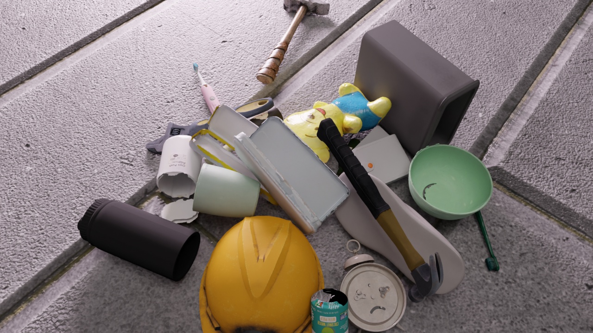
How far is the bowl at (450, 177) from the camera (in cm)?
79.4
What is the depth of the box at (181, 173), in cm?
78.2
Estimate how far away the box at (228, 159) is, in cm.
80.4
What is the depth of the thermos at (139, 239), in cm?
71.2
